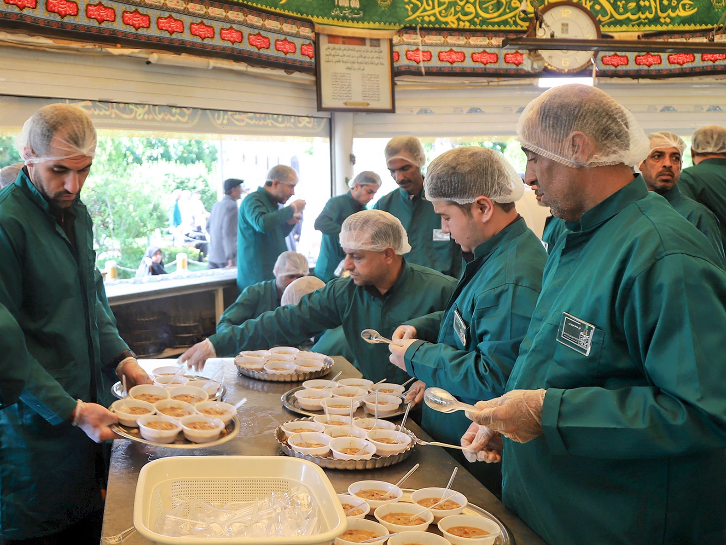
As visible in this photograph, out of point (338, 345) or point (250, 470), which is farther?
point (338, 345)

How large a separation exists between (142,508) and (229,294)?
5.39 m

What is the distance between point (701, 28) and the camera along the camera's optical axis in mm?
7669

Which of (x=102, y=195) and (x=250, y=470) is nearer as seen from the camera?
(x=250, y=470)

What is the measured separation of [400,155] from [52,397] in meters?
3.16

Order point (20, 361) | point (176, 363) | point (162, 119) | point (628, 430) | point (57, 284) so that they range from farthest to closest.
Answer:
point (162, 119)
point (176, 363)
point (57, 284)
point (20, 361)
point (628, 430)

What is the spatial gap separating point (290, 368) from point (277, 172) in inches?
126

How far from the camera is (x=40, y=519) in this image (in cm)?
233

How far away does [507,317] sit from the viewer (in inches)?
85.1

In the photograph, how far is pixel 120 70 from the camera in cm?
539

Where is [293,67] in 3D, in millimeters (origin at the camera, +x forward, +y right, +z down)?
(6445, -628, -1840)

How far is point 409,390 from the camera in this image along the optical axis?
2.73 m

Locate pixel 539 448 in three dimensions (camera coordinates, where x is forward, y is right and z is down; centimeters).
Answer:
(170, 42, 42)

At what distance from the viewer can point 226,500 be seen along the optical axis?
1.60 metres

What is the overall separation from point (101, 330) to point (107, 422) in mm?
751

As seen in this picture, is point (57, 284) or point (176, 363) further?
point (176, 363)

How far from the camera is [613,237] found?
5.34ft

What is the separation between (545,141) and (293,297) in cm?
263

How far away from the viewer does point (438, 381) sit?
2318 mm

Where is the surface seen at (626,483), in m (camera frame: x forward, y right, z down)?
(1.58, 0.58, 0.46)

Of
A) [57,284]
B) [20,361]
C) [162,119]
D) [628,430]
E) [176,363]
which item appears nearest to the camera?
[628,430]

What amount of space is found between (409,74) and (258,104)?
166cm

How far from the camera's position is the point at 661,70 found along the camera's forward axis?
7.75 meters
